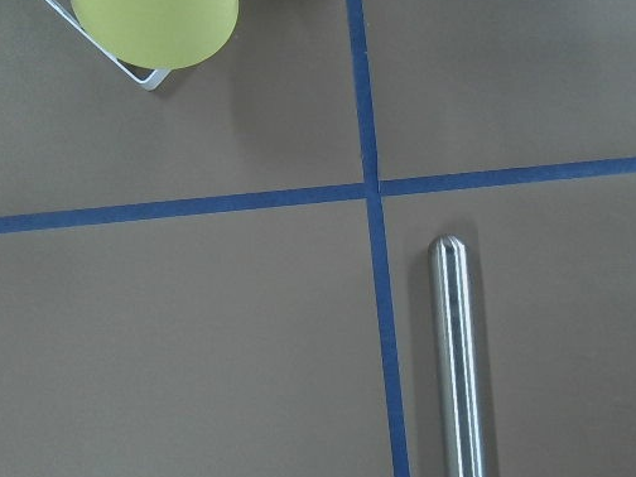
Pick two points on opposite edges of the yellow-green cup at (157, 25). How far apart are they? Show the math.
Actual size ≈ 6.8 cm
Opposite edges: (81, 25), (234, 25)
Size in the image = 234 − 81 = 153 px
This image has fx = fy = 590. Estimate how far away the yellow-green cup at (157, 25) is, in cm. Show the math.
Distance = focal length × actual size ÷ size in the image = 590 × 6.8 ÷ 153 = 26.2 cm
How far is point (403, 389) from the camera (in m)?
0.369
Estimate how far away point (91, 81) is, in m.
0.354
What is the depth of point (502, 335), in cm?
37.2
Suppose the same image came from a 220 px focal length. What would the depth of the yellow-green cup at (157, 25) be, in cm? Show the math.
Distance = focal length × actual size ÷ size in the image = 220 × 6.8 ÷ 153 = 9.8 cm
